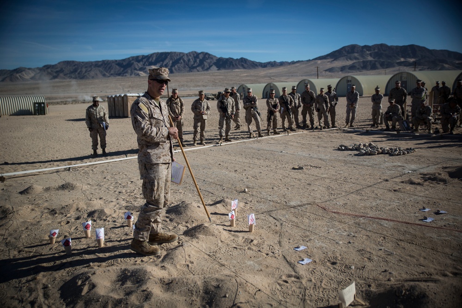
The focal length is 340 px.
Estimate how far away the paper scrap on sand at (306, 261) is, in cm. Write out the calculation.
Edges: (297, 262), (312, 260)
Physical size across the line of sight ~ 17.3 cm
Apparent size = sqrt((312 - 297)**2 + (262 - 260)**2) = 15 px
Distance = focal length * physical size / apparent size = 340 * 17.3 / 15 = 392.1 cm
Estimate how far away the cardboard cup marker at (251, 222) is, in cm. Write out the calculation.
Edges: (251, 213), (252, 231)
Physical size across the line of sight ~ 25.5 cm
Apparent size = sqrt((252 - 251)**2 + (231 - 213)**2) = 18 px
Distance = focal length * physical size / apparent size = 340 * 25.5 / 18 = 481.7 cm
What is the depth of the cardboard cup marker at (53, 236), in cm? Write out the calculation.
Edges: (55, 229), (51, 244)
Physical size across the line of sight ~ 20.9 cm
Apparent size = sqrt((55 - 51)**2 + (244 - 229)**2) = 16 px
Distance = focal length * physical size / apparent size = 340 * 20.9 / 16 = 444.1 cm
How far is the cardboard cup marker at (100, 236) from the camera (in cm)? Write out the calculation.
Edges: (99, 228), (100, 247)
Physical size across the line of sight ~ 25.1 cm
Apparent size = sqrt((100 - 99)**2 + (247 - 228)**2) = 19 px
Distance = focal length * physical size / apparent size = 340 * 25.1 / 19 = 449.2 cm
